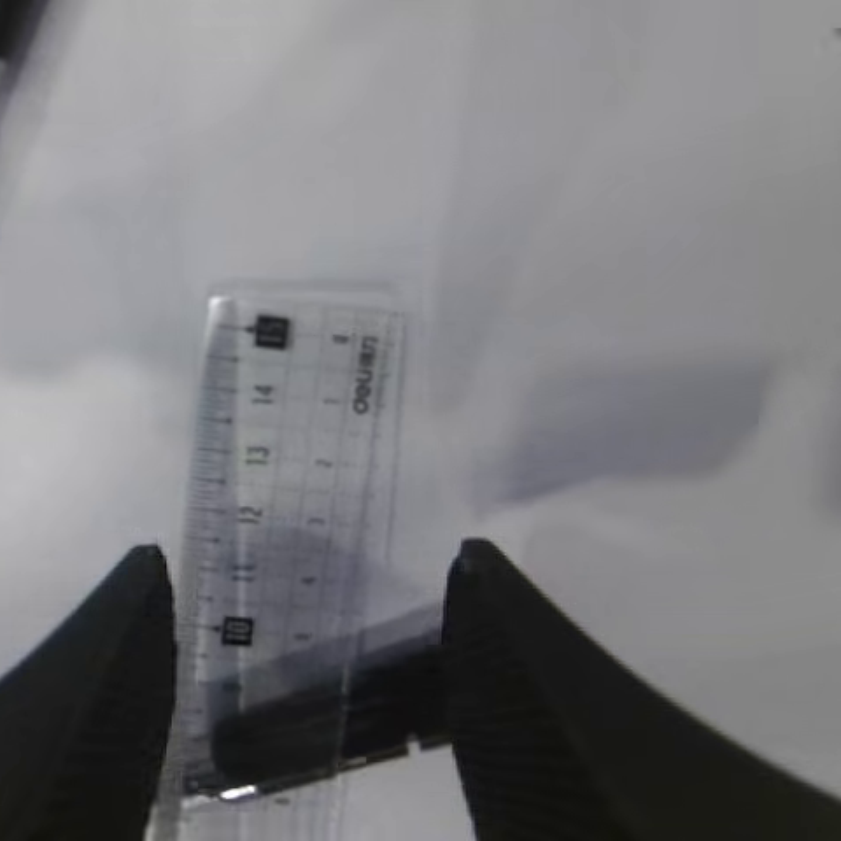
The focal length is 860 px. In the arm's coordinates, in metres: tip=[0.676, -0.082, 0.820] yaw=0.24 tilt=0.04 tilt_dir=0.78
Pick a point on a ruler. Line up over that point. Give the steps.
Ruler: at (293, 477)
Going straight down, the gripper lands at: (297, 481)
Gap right in the picture: about -0.001 m
Gap up in the picture: about 0.001 m
Picture right, in the arm's axes = (cos(yaw), sin(yaw)) = (cos(0.24), sin(0.24)) = (0.971, 0.238)
Picture up, in the arm's axes = (-sin(yaw), cos(yaw)) = (-0.238, 0.971)
Move = gap right * picture right + gap up * picture up = -0.001 * (0.971, 0.238) + 0.001 * (-0.238, 0.971) = (-0.001, 0.001) m
New position = tip + move = (0.676, -0.082) + (-0.001, 0.001) = (0.675, -0.081) m
Distance to move = sqrt((-0.001)^2 + 0.001^2) = 0.001 m
Lined up before moving (within 0.02 m)? 0.001 < 0.02, so yes
